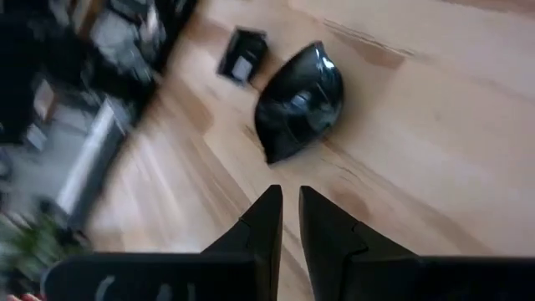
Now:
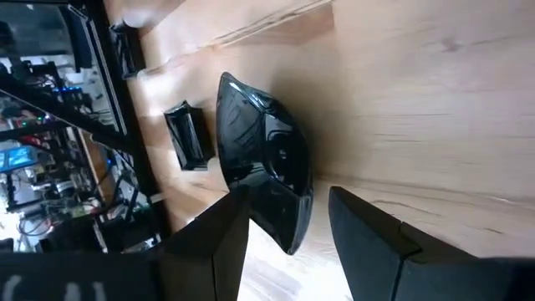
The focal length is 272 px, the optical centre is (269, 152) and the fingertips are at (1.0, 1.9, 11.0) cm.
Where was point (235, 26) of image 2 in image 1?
[341, 22]
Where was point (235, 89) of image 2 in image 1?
[316, 55]
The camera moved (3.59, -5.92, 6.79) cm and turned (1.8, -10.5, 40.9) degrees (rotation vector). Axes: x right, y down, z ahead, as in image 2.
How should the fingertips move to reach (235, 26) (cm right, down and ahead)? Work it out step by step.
In image 1: (341, 22)
Lens distortion: small
Corrected for the turn = (341, 22) rotated by (-1.8, 10.5, -40.9) degrees = (287, -5)
Parallax in x = 287 − 235 = 52 px
Pixels from centre = 287 − 269 = 18 px
Depth = (focal length × move right − pixels from centre × move ahead) / parallax = (272 × 3.59 − 18 × 6.79) / 52 = (976.48 − 122.22) / 52 = 854.26 / 52 = 16.4 cm
Right of the camera = (x − centre x) × depth / focal length = (235 − 269) × 16.4 / 272 = -2.0 cm
Down from the camera = (y − centre y) × depth / focal length = (26 − 152) × 16.4 / 272 = -7.6 cm
Offset = (right, down, depth) − fingertips = (-2.0, -7.6, 16.4) − (1.0, 1.9, 11.0) = (-3.0, -9.5, 5.4) cm
Would closing now pinch that exact spot? no
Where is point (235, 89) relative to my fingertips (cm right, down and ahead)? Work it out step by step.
In image 1: (316, 55)
Lens distortion: small
Corrected for the turn = (316, 55) rotated by (-1.8, 10.5, -40.9) degrees = (290, 37)
Parallax in x = 290 − 235 = 55 px
Pixels from centre = 290 − 269 = 21 px
Depth = (focal length × move right − pixels from centre × move ahead) / parallax = (272 × 3.59 − 21 × 6.79) / 55 = (976.48 − 142.59) / 55 = 833.89 / 55 = 15.2 cm
Right of the camera = (x − centre x) × depth / focal length = (235 − 269) × 15.2 / 272 = -1.9 cm
Down from the camera = (y − centre y) × depth / focal length = (89 − 152) × 15.2 / 272 = -3.5 cm
Offset = (right, down, depth) − fingertips = (-1.9, -3.5, 15.2) − (1.0, 1.9, 11.0) = (-2.9, -5.4, 4.2) cm
Would closing now pinch that exact spot? no
